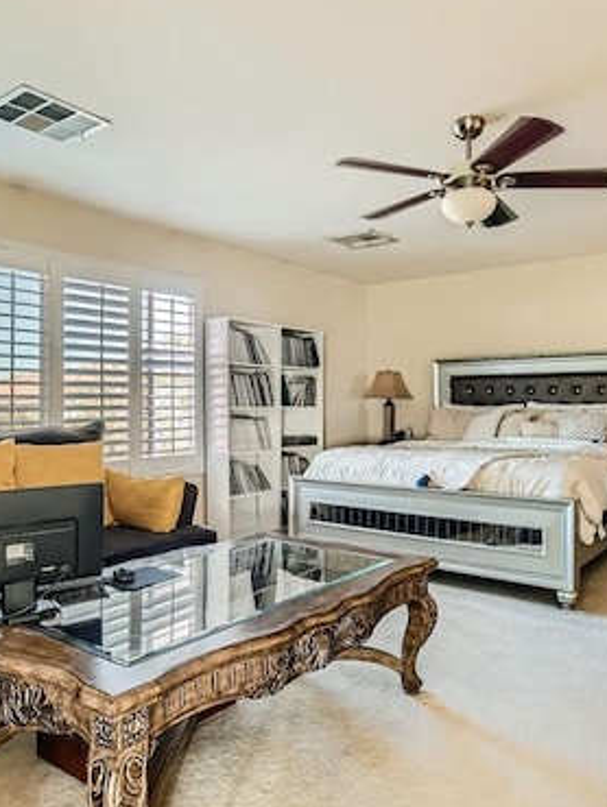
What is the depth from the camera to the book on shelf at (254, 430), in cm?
522.7
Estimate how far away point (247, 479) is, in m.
5.18
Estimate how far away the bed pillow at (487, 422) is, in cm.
552.5
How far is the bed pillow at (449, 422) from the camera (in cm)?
584.2
